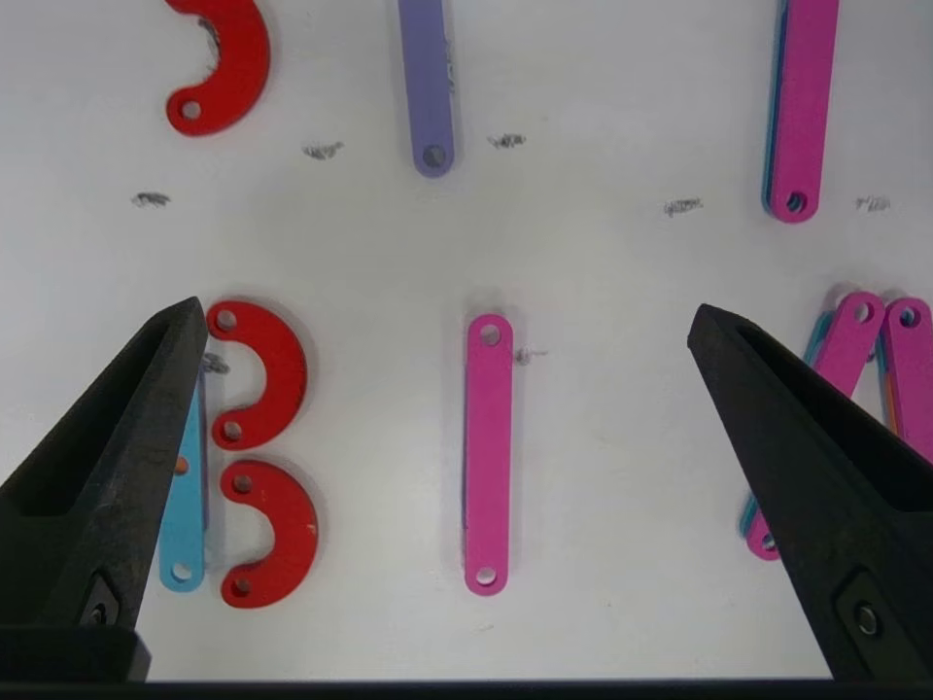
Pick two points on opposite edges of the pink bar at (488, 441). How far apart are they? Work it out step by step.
Real span ~ 13.0 cm
Endpoints: (486, 595), (490, 314)
Span in pixels = sqrt((490 - 486)**2 + (595 - 314)**2) = 281 px
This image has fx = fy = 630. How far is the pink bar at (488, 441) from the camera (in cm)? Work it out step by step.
Depth = focal length * real span / span in pixels = 630 * 13.0 / 281 = 29.1 cm
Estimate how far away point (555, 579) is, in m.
0.303
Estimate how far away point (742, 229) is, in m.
0.287
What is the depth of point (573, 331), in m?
0.290
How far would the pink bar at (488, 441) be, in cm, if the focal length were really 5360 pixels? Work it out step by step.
Depth = focal length * real span / span in pixels = 5360 * 13.0 / 281 = 248.0 cm
